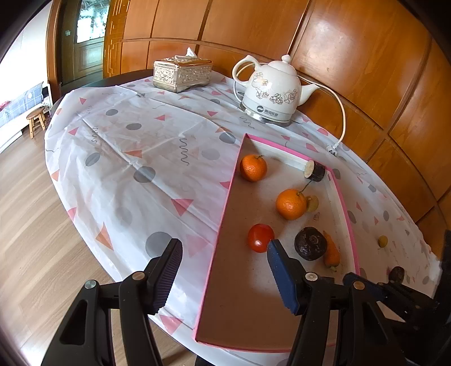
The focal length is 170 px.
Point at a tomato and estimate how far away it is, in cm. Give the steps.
Position in the image: (260, 234)
Opposite edges: (252, 249), (268, 225)
Size in the image = √((268 − 252)² + (249 − 225)²) = 29 px
Physical size ≈ 3.0 cm
Distance = focal length × physical size ÷ size in the image = 170 × 3.0 ÷ 29 = 17.6 cm
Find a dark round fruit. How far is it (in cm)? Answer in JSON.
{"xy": [310, 244], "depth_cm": 17.4}
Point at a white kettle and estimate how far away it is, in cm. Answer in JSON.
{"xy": [274, 92], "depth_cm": 34.8}
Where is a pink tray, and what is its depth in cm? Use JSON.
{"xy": [243, 314], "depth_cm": 13.3}
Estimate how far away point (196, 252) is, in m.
0.167
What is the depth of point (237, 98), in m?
0.453
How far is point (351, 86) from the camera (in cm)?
32.6
